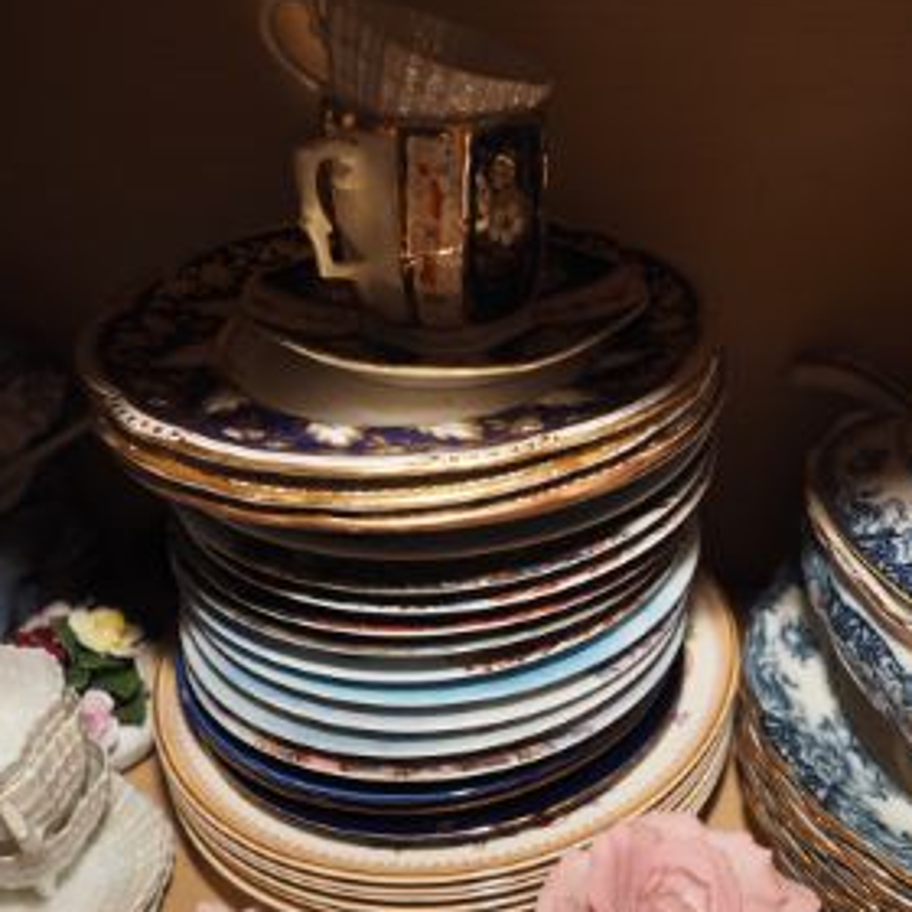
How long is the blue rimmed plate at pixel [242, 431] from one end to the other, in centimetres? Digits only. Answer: 21.5
